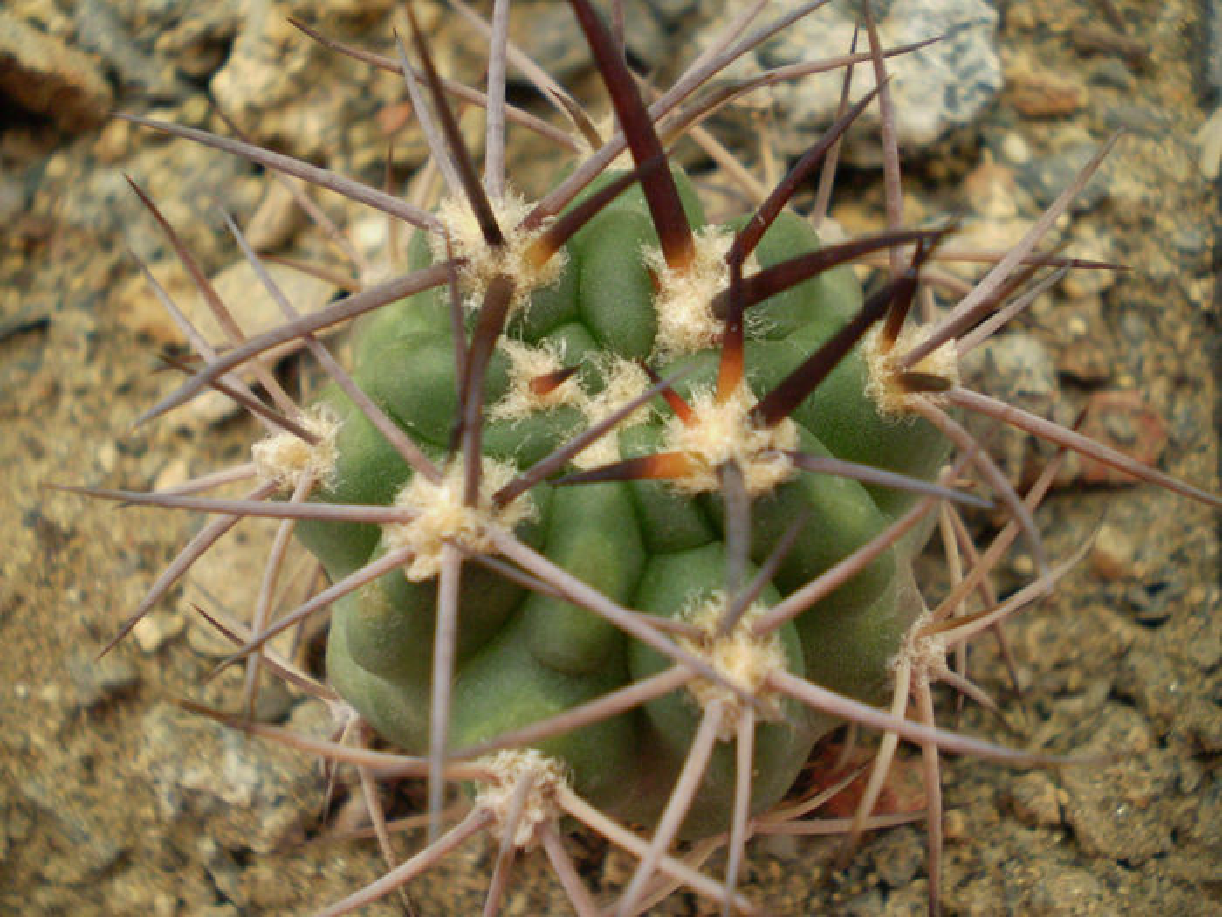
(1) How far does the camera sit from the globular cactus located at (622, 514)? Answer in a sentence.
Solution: The z-distance from the camera to the globular cactus located at (622, 514) is 14.6 centimetres.
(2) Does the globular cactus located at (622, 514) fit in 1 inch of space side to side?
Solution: No
